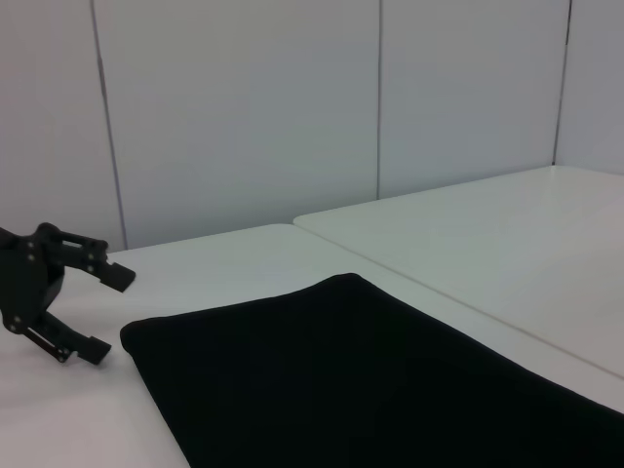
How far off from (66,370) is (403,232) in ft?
1.461

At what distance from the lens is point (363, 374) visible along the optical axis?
43.5 centimetres

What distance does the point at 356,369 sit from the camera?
442 mm

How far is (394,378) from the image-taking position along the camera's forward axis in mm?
428

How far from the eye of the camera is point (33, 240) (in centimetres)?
43.3

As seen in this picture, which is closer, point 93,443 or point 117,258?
point 93,443

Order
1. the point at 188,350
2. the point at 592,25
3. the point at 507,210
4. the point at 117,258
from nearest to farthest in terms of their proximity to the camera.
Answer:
the point at 188,350 < the point at 117,258 < the point at 507,210 < the point at 592,25

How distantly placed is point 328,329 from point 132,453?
191mm

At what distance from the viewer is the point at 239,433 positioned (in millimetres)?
372

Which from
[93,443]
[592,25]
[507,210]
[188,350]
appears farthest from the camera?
[592,25]

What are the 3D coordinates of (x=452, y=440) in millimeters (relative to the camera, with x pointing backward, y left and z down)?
(-362, -82, 124)

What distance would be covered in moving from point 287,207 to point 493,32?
441 mm

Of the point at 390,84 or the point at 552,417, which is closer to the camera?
the point at 552,417

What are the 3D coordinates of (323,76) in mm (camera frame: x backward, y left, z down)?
(-852, -7, -229)

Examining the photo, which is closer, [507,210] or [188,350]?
[188,350]

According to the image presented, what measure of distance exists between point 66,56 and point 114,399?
17.86 inches

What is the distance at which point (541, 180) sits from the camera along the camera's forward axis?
1.017 m

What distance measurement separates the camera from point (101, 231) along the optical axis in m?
0.777

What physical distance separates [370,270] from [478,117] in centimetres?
47.6

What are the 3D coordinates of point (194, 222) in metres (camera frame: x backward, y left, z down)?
(-0.831, 0.174, -0.018)

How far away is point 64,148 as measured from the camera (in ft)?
2.395

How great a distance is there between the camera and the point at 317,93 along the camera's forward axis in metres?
0.857

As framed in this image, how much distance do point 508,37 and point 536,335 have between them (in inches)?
25.55
